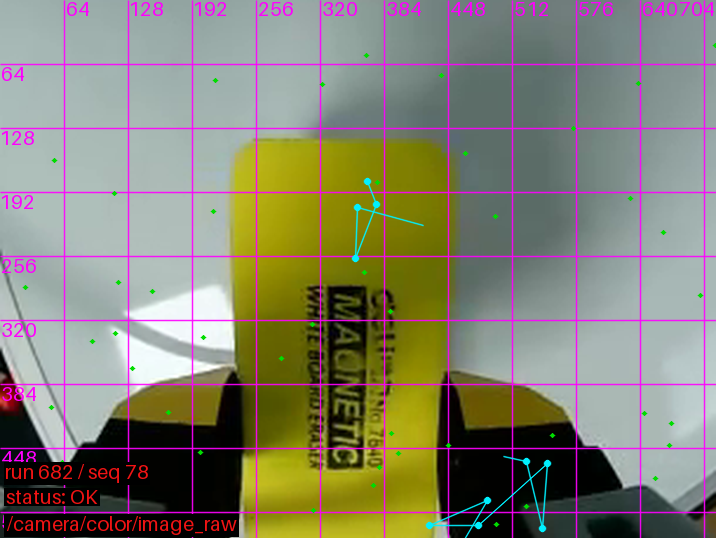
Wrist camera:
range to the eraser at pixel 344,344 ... 9.9 cm
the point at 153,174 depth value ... 16.4 cm
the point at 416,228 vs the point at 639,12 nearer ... The point at 416,228
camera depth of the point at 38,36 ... 15.3 cm
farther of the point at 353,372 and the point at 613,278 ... The point at 613,278
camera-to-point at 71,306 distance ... 16.9 cm
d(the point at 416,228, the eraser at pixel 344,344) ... 2.7 cm
